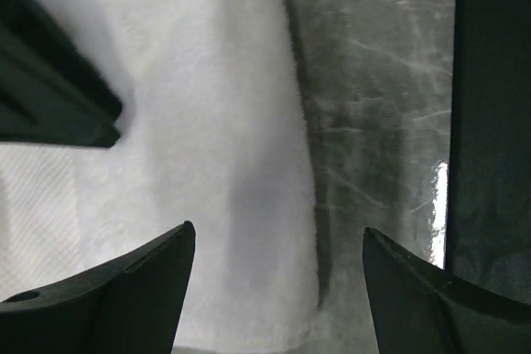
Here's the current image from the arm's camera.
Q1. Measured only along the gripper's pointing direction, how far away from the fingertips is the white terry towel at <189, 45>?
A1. ~85mm

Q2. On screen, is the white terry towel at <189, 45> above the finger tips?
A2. yes

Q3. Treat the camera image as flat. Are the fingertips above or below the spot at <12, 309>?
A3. above

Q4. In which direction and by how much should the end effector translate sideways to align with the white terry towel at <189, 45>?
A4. left: 45mm

